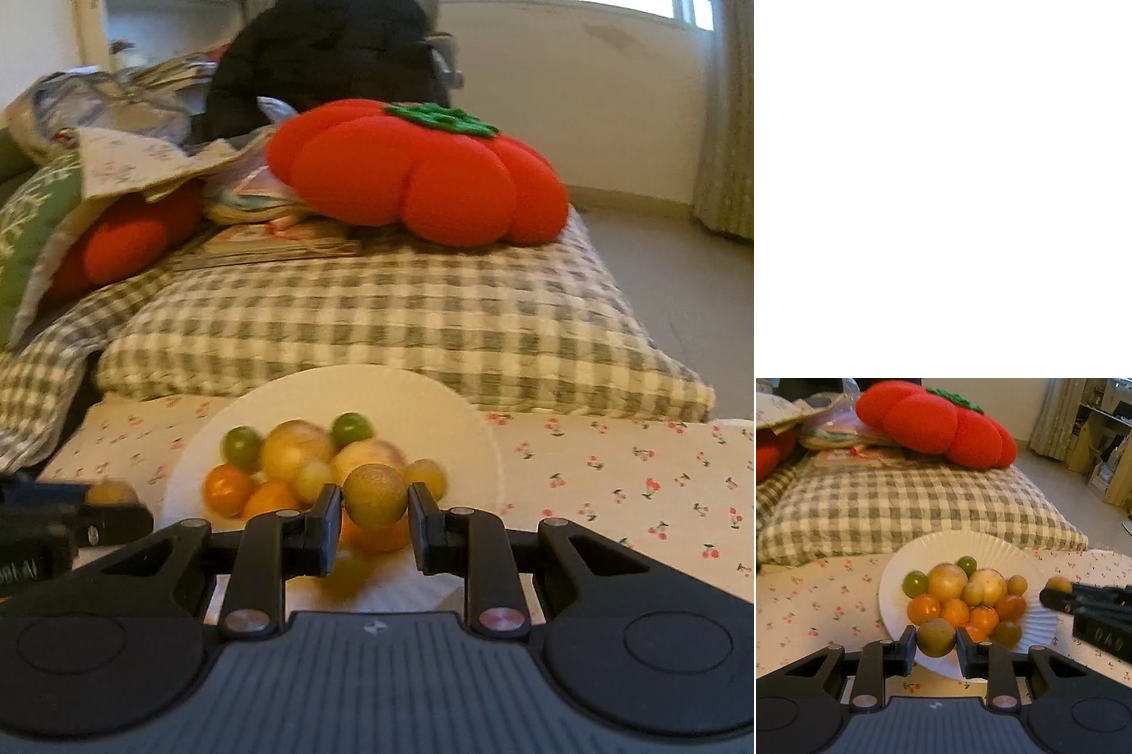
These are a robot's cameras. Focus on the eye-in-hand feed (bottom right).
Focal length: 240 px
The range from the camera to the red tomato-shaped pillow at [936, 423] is 35.6cm.
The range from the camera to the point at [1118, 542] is 121.3cm.
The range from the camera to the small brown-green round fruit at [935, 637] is 14.2cm.
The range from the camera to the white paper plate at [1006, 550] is 33.1cm.
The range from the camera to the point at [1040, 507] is 40.7cm.
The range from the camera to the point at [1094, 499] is 159.0cm.
